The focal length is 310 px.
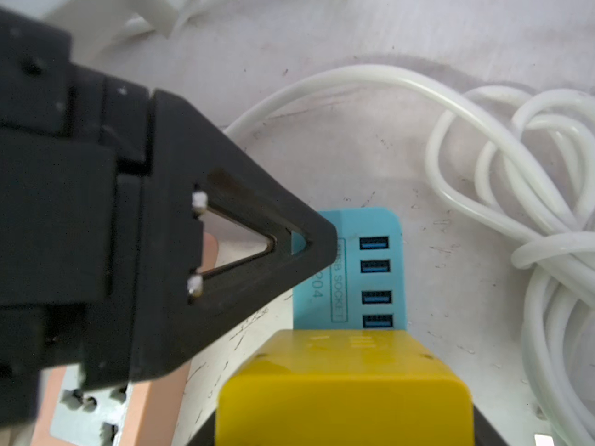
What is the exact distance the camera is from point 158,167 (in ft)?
0.279

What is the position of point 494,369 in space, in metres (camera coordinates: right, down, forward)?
(0.097, 0.067, 0.137)

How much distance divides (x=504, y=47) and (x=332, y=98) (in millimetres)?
98

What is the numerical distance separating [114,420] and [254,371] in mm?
113

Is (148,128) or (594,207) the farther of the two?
(594,207)

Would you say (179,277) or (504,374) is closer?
(179,277)

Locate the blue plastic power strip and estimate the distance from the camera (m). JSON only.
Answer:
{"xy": [348, 274], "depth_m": 0.135}

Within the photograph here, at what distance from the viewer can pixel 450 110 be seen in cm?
13.8

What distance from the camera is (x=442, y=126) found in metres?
0.150

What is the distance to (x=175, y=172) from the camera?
88 mm

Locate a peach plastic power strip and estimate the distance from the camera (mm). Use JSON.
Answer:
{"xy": [95, 436], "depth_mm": 149}

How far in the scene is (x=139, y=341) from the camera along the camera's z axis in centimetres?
7.9

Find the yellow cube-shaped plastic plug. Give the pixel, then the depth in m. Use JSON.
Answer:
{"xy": [334, 387], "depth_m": 0.069}

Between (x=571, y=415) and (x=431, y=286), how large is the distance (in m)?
0.071

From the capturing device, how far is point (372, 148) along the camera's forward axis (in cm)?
16.9

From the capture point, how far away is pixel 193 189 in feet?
0.303

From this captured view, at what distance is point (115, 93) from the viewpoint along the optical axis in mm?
81

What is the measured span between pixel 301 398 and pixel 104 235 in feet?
0.183

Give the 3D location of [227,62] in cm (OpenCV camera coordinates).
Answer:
(-4.0, -8.9, 19.8)

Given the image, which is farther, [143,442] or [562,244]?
[143,442]
